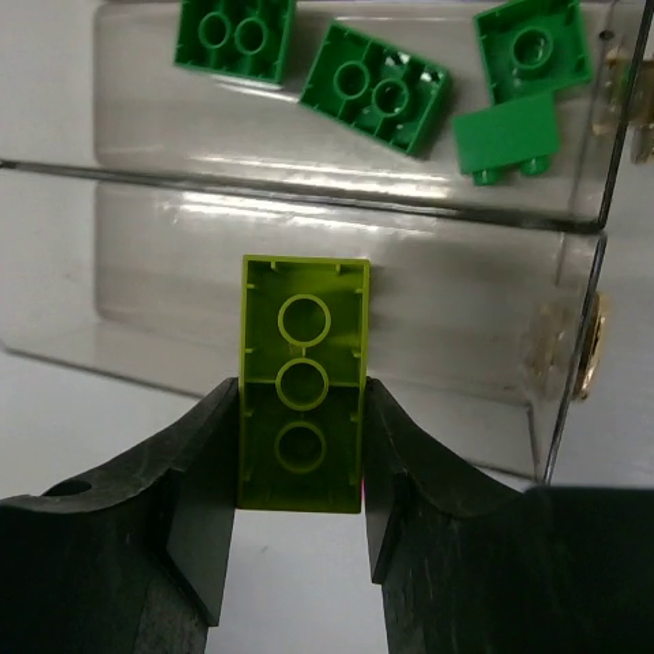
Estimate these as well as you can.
I'm curious how wide the green lego at (305, 305) is.
Around 31 mm.
How far is the green brick at (533, 40) to the green lego at (305, 305)?
Around 123 mm.
The green lego at (305, 305): how long?
Around 62 mm.
Is it the green lego at (305, 305) or the green brick at (533, 40) that's farther from the camera?
The green brick.
